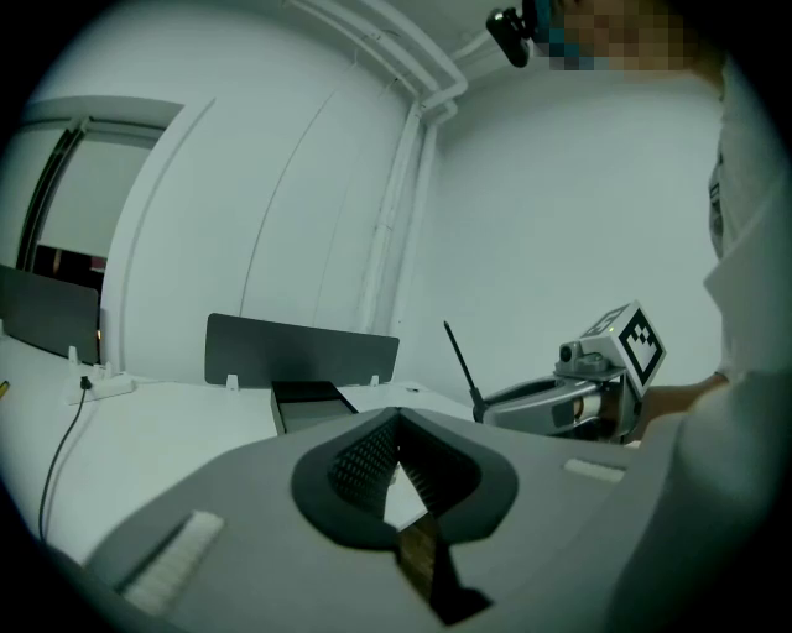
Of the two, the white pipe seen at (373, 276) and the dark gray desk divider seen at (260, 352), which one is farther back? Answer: white pipe
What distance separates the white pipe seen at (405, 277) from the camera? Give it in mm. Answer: 1020
